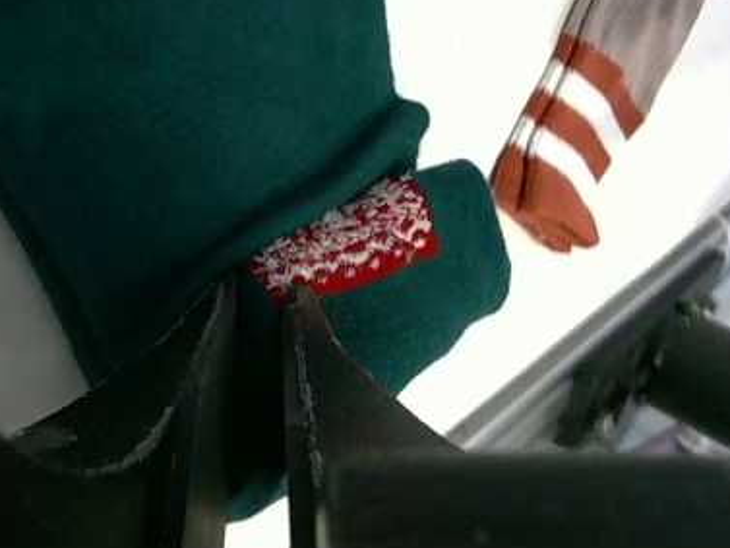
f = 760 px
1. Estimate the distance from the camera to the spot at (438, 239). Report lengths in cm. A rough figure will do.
It's 16 cm away.
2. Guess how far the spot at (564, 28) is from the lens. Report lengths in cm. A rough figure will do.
23 cm.
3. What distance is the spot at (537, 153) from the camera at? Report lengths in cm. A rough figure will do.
23 cm, roughly.
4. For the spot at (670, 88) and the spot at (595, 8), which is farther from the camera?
It would be the spot at (670, 88).
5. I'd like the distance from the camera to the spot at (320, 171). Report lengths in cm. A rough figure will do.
It's about 15 cm away.
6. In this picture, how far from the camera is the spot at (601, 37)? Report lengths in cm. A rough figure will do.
Roughly 24 cm.
